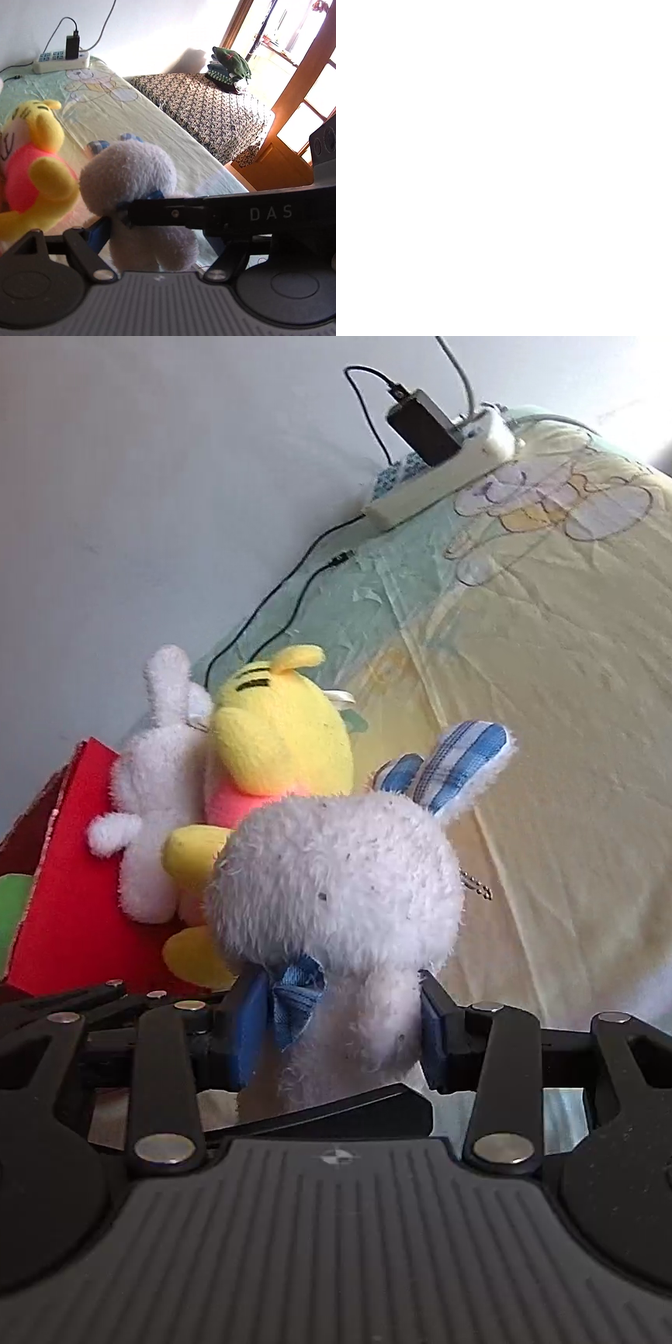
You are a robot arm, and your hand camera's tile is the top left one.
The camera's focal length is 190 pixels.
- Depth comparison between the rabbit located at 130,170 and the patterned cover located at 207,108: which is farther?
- The patterned cover.
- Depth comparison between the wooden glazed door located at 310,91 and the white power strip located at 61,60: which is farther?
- The wooden glazed door.
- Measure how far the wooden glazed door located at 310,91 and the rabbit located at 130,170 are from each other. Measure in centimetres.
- 133.3 centimetres.
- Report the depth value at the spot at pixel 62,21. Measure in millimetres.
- 397 millimetres.
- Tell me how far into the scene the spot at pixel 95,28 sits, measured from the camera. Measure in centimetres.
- 50.1 centimetres.
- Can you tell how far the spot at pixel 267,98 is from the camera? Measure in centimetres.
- 193.2 centimetres.
